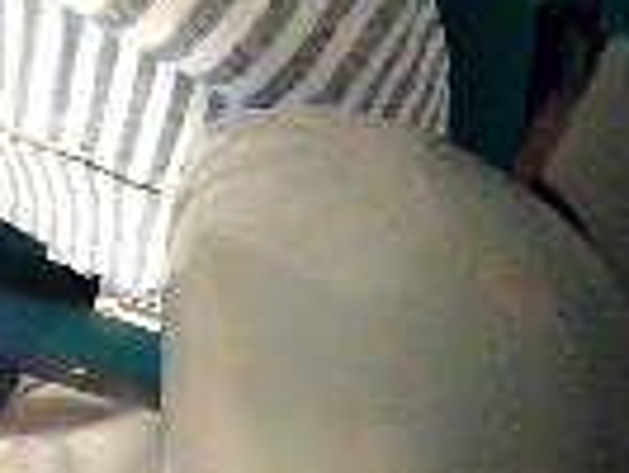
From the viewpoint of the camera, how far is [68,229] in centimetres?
13.7

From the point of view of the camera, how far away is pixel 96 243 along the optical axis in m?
0.142

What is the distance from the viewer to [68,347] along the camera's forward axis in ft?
0.677

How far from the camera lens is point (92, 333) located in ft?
0.645

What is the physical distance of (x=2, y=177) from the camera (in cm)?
11.7
